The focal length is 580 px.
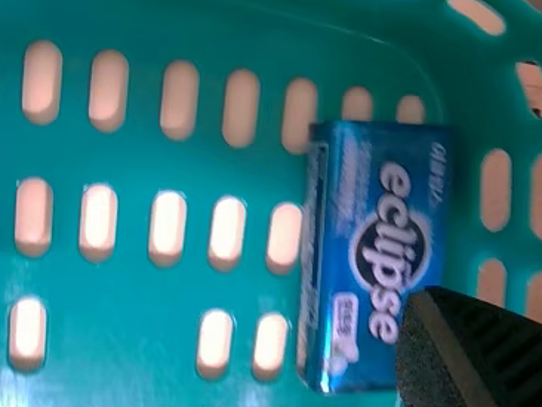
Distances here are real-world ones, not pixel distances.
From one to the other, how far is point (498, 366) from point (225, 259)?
0.098 metres

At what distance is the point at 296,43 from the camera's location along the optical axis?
17.4 cm

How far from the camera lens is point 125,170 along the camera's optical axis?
0.544 ft

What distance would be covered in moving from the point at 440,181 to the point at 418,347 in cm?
7.0

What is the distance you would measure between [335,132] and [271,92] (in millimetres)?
26

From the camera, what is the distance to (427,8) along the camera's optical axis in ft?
0.510

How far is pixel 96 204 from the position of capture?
6.49 inches

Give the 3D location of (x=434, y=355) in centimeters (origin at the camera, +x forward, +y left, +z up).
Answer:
(9.7, -2.7, -2.6)

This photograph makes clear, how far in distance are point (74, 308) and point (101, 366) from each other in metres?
0.020

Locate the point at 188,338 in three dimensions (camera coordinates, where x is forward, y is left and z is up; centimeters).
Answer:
(17.5, 2.6, -4.2)

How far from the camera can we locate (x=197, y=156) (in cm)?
17.1

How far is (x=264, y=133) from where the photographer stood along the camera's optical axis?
175 millimetres

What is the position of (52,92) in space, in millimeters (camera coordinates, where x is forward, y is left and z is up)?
(159, 61, 31)

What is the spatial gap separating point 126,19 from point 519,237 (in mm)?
122

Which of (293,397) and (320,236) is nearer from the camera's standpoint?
(320,236)

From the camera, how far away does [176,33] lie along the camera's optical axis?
166 mm

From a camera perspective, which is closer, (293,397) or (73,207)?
(73,207)

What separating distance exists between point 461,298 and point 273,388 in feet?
0.301

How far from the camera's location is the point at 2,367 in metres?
0.162

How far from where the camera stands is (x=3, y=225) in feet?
0.522

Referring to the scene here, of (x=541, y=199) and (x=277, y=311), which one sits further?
(x=277, y=311)
